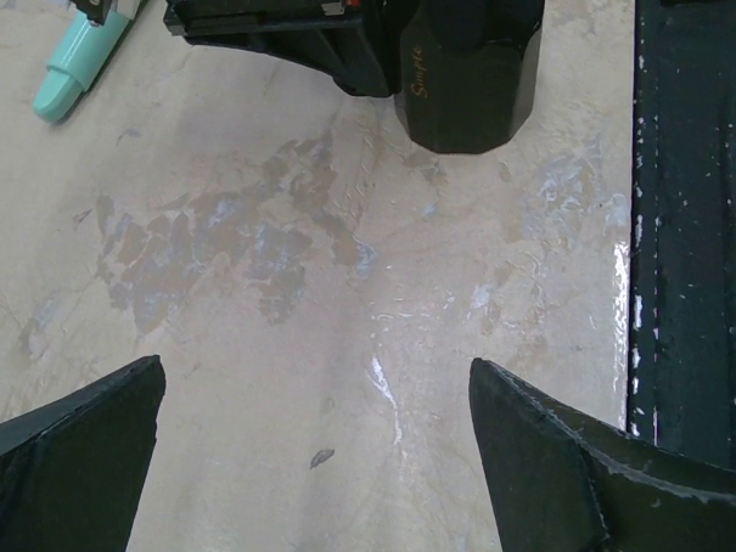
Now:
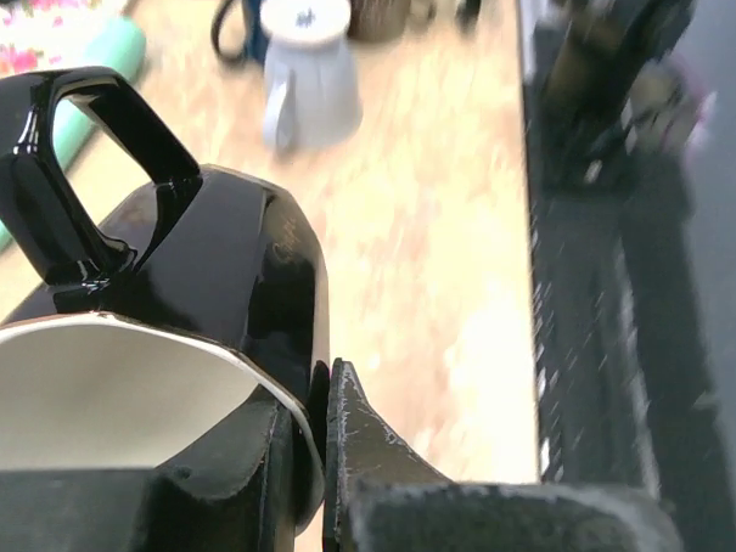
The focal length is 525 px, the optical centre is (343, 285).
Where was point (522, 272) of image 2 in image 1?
[616, 103]
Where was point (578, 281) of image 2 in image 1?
[692, 108]
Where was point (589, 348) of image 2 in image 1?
[701, 186]
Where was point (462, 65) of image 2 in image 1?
out of view
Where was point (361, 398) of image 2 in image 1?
moved
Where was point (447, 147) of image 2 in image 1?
out of view
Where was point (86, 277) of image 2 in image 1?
moved
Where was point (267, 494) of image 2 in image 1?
on the gripper
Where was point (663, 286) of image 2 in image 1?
out of view
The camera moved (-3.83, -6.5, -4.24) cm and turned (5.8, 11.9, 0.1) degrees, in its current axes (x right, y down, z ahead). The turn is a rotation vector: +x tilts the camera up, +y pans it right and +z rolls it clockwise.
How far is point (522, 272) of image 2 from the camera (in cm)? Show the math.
Same point in image 1: (616, 103)
Lens distortion: small
With the camera's turn undone = (616, 103) rotated by (-5.8, -11.9, -0.1) degrees = (484, 172)
Shift in y = 172 - 272 = -100 px
Pixels from centre = 172 - 285 = -113 px
Depth = (focal length × move down - pixels from centre × move ahead) / shift = (525 × (-6.5) - (-113) × (-4.24)) / (-100) = (-3412.5 - 479.12) / (-100) = -3891.62 / (-100) = 38.9 cm
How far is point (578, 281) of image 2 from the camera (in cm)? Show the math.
Same point in image 1: (692, 108)
Lens distortion: small
With the camera's turn undone = (692, 108) rotated by (-5.8, -11.9, -0.1) degrees = (545, 180)
Shift in y = 180 - 281 = -101 px
Pixels from centre = 180 - 285 = -105 px
Depth = (focal length × move down - pixels from centre × move ahead) / shift = (525 × (-6.5) - (-105) × (-4.24)) / (-101) = (-3412.5 - 445.2) / (-101) = -3857.7 / (-101) = 38.2 cm
